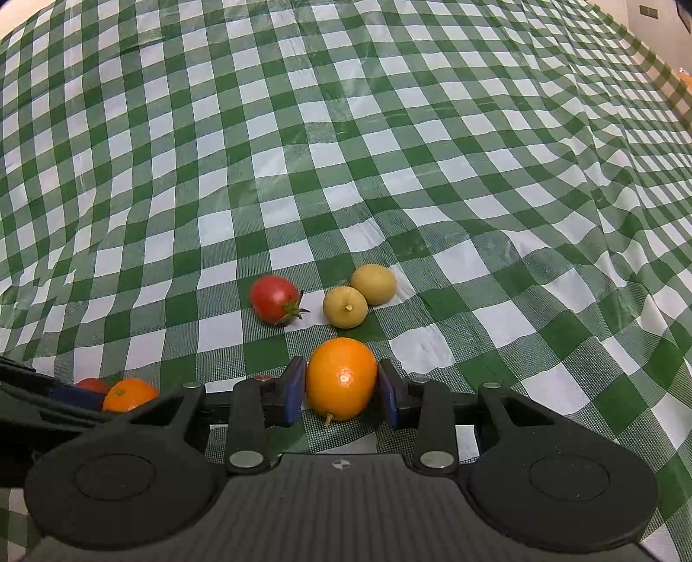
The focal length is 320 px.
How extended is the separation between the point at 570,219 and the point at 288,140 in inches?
11.44

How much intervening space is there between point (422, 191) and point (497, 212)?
7.3cm

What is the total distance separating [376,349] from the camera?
7.29 inches

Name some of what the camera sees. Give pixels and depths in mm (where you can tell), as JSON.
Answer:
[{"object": "green-and-white checked tablecloth", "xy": [389, 151], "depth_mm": 315}, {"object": "pale wall", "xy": [648, 25]}]

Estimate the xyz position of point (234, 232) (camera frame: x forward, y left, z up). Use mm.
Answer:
(280, 99, 52)

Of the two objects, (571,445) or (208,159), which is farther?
(208,159)

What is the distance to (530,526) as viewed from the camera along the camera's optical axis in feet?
0.111

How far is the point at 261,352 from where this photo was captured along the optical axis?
0.194 meters

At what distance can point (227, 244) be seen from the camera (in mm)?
274

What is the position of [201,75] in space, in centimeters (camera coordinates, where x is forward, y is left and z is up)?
(31.5, 17.9, 27.1)

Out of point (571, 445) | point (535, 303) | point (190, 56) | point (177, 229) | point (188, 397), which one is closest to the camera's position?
point (571, 445)

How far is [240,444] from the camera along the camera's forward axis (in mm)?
62

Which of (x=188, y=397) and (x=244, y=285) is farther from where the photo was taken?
(x=244, y=285)

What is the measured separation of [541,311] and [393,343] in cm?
10.1

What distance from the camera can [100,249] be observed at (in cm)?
27.0

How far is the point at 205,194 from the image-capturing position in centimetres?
29.6

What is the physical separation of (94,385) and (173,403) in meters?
0.135

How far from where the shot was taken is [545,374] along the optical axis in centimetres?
15.0
